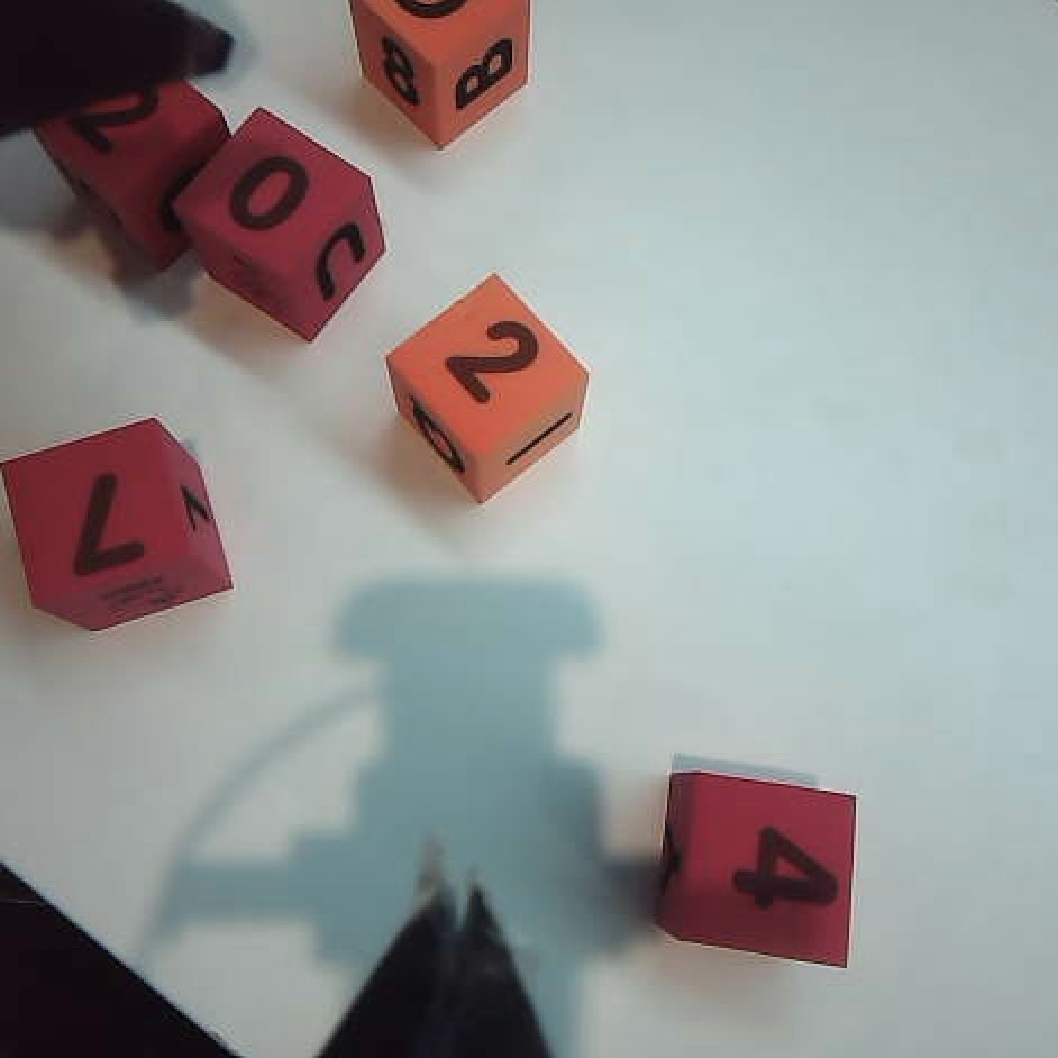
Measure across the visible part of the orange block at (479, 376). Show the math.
Actual size ≈ 6.5 cm
Opposite edges: (431, 322), (547, 453)
Apparent size = √((547 − 431)² + (453 − 322)²) = 175 px
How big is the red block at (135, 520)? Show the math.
Actual size ≈ 6.3 cm
Opposite edges: (21, 554), (208, 499)
Apparent size = √((208 − 21)² + (554 − 499)²) = 195 px
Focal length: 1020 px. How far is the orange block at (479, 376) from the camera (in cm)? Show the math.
Distance = focal length × actual size / apparent size = 1020 × 6.5 / 175 = 37.9 cm
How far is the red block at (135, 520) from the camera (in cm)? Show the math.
Distance = focal length × actual size / apparent size = 1020 × 6.3 / 195 = 33.0 cm
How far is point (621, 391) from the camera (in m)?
0.41
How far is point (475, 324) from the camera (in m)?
0.35
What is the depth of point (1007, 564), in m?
0.39
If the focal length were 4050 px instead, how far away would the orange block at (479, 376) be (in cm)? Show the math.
Distance = focal length × actual size / apparent size = 4050 × 6.5 / 175 = 150.4 cm
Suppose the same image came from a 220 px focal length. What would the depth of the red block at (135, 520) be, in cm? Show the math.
Distance = focal length × actual size / apparent size = 220 × 6.3 / 195 = 7.1 cm
